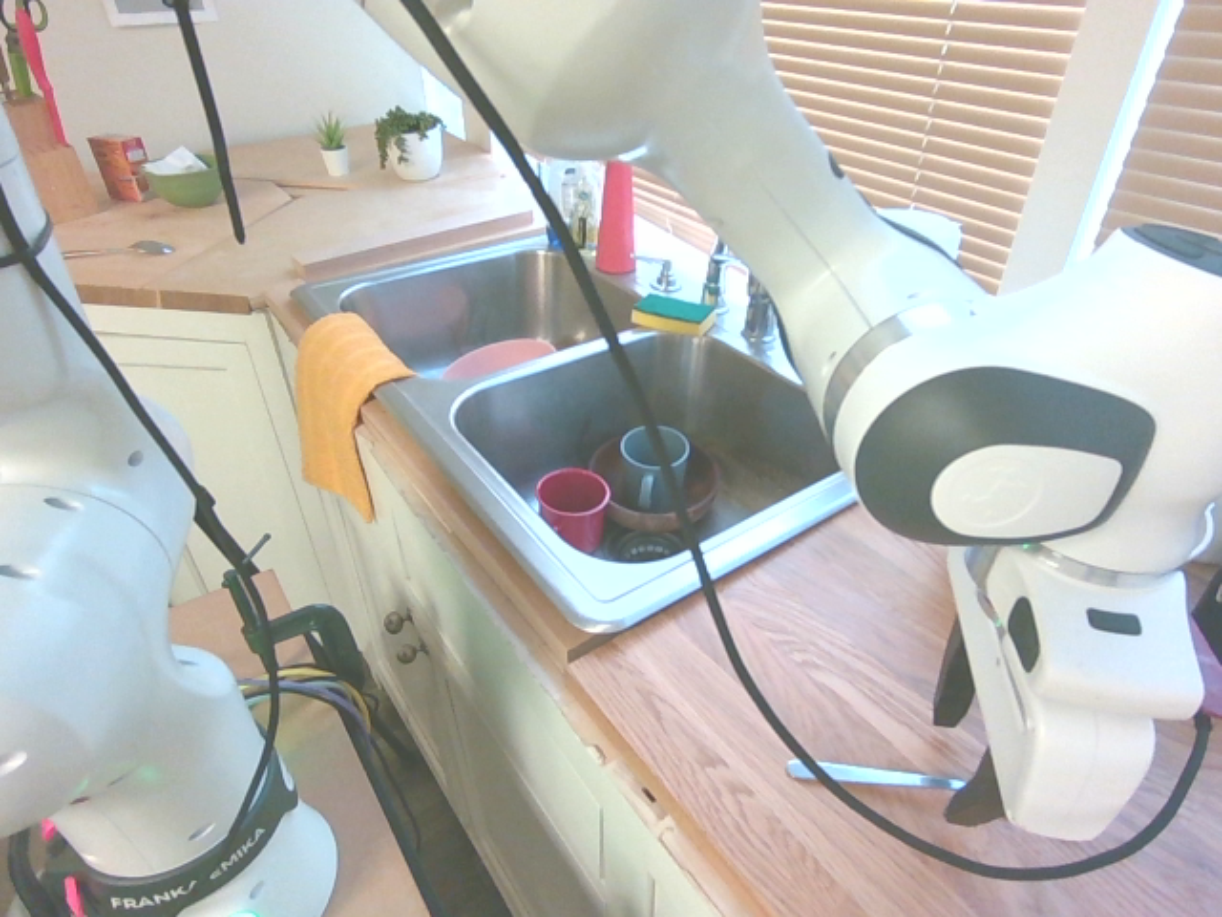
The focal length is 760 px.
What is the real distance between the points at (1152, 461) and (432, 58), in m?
0.299
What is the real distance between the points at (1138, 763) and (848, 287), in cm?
24.0
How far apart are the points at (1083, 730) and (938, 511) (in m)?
0.125
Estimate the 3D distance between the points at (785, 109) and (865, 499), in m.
0.168
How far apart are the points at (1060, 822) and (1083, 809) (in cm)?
1.3
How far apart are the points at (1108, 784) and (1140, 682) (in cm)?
5.1
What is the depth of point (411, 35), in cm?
21.7
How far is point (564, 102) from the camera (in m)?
0.217
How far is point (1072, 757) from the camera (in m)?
0.325
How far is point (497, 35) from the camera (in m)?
0.201
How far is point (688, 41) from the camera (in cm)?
21.2
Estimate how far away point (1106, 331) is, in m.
0.277
